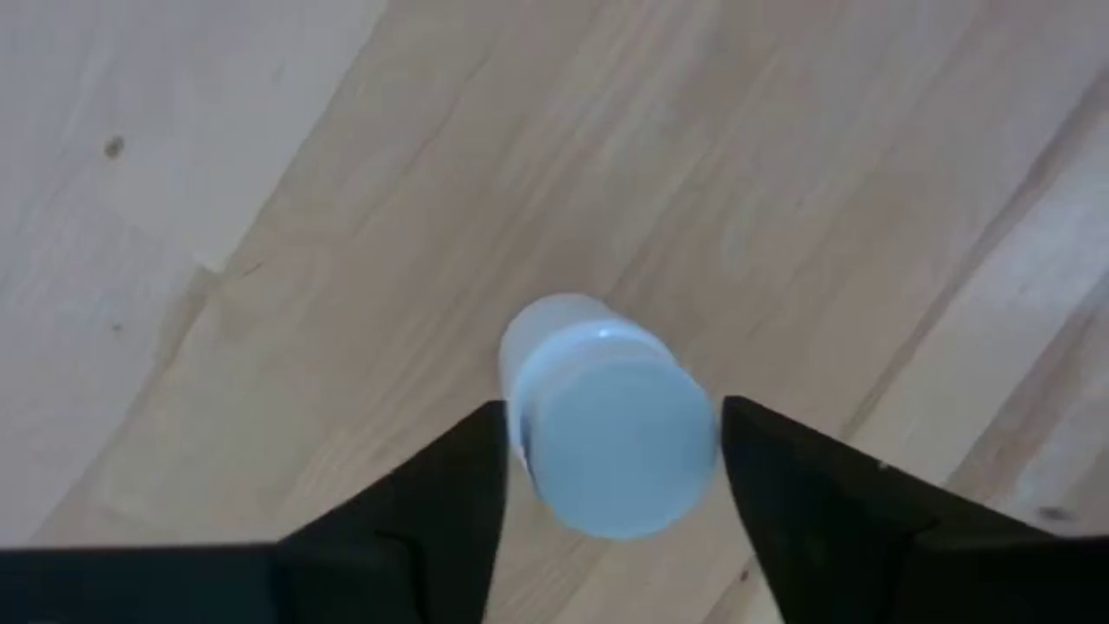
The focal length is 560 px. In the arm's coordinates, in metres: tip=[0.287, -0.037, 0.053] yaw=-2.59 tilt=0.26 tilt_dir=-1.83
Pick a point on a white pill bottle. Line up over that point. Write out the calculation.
White pill bottle: pixel (607, 427)
Spot straight below the gripper: (611, 415)
Offset right in the image ≈ -0.004 m
Offset up in the image ≈ 0.003 m
Image right, in the arm's axes = (cos(yaw), sin(yaw)) = (cos(-2.59), sin(-2.59)) = (-0.852, -0.524)
Image up, in the arm's axes = (-sin(yaw), cos(yaw)) = (0.524, -0.852)
Move = offset right * image right + offset up * image up = -0.004 * (-0.852, -0.524) + 0.003 * (0.524, -0.852) = (0.005, 0.000) m
New position = tip + move = (0.287, -0.037) + (0.005, 0.000) = (0.292, -0.037) m
Distance to move = sqrt(0.005^2 + 0.000^2) = 0.005 m
Lined up before moving (within 0.02 m)? 0.005 < 0.02, so yes
